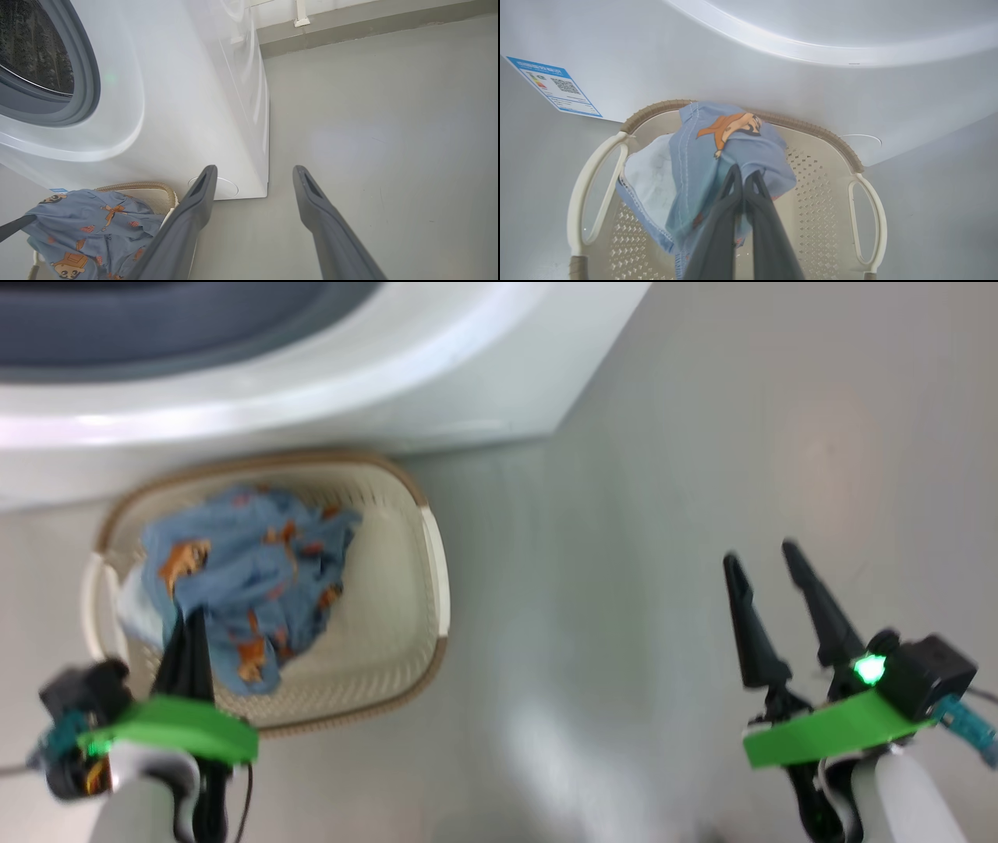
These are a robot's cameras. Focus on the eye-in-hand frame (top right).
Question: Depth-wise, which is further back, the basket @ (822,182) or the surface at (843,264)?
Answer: the basket @ (822,182)

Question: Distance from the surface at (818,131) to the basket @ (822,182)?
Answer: 0.082 metres

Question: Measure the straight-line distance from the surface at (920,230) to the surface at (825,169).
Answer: 0.219 metres

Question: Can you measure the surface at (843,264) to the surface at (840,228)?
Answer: 0.040 metres

